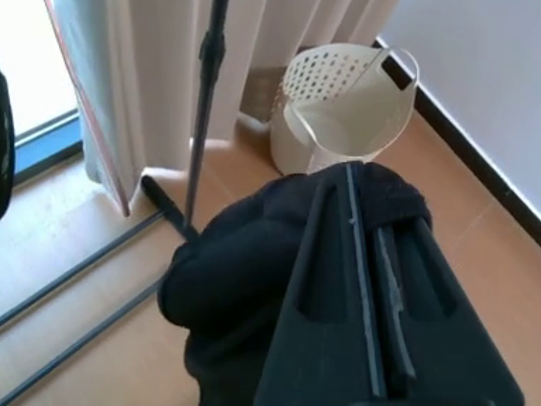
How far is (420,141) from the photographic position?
172.0 centimetres

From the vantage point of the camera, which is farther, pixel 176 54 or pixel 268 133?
pixel 268 133

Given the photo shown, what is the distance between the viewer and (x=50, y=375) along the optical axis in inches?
46.08

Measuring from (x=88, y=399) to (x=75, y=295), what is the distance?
0.858ft

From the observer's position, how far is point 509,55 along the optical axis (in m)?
1.356

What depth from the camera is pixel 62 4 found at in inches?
28.64

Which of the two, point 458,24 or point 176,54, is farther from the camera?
point 458,24

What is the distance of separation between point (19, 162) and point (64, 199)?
0.469 feet

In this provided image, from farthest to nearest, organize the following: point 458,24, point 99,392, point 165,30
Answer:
point 458,24
point 99,392
point 165,30

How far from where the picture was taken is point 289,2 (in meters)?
1.102

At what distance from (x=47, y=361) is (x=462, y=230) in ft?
4.390

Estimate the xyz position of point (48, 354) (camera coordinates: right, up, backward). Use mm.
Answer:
(-537, -370, -1188)

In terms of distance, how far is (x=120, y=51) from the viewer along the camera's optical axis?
0.861 m

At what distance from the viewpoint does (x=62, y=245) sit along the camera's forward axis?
1.295 meters

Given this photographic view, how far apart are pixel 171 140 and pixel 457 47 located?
0.980m

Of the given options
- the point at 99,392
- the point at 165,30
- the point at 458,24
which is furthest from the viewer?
the point at 458,24

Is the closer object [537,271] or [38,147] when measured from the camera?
[38,147]

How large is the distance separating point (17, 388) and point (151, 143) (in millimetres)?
663

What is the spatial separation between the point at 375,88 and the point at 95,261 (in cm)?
97.1

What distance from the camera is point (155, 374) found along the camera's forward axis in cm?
121.2

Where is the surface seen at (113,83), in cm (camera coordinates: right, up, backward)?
(-28.4, 21.8, -87.6)

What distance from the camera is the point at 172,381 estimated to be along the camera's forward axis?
1213mm

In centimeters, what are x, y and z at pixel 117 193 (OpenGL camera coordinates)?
(-39.9, 2.5, -126.6)
